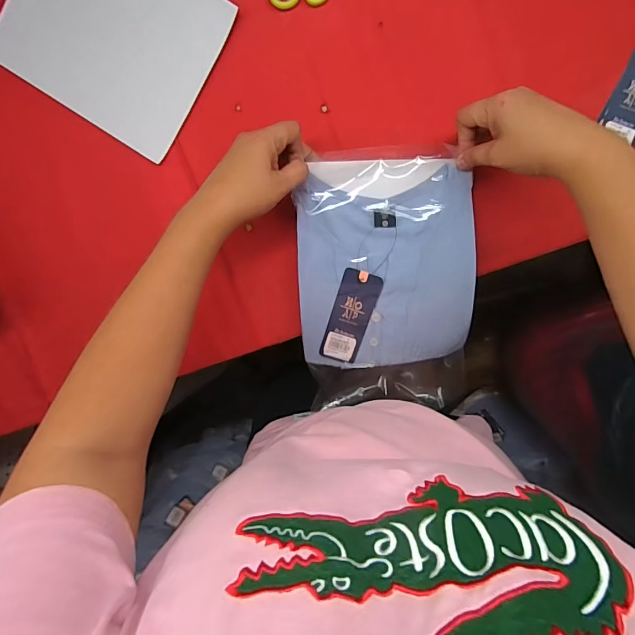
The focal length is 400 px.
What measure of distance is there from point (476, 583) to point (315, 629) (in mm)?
82

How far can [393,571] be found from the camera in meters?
0.23

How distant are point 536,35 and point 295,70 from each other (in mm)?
282

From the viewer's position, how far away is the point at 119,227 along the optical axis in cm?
49.5

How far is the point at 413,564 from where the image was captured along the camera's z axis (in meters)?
0.23

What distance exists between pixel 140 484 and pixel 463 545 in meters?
0.25

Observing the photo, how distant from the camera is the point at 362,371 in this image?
515 millimetres

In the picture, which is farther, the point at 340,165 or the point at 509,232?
the point at 509,232

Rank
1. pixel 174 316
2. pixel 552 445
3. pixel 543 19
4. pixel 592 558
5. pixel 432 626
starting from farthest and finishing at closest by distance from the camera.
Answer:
pixel 552 445, pixel 543 19, pixel 174 316, pixel 592 558, pixel 432 626

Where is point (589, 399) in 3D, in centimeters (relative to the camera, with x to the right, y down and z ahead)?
(58.3, 16.8, 86.4)

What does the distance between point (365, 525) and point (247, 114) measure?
1.438 feet

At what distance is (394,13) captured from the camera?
0.41 meters

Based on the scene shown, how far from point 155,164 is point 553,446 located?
3.864ft

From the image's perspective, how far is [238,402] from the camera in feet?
4.30

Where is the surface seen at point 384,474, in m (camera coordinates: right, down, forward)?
(0.047, 0.106, 0.291)

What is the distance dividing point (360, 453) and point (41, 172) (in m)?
0.49

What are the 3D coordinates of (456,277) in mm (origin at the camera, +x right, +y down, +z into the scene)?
(160, -49, 449)

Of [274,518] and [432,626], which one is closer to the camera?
[432,626]

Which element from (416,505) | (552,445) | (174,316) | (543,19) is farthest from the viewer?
(552,445)

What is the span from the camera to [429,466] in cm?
29.5

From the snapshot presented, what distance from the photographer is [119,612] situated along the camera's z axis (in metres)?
0.24

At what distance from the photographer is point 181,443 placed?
119.3 centimetres

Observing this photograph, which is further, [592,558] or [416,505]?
[416,505]
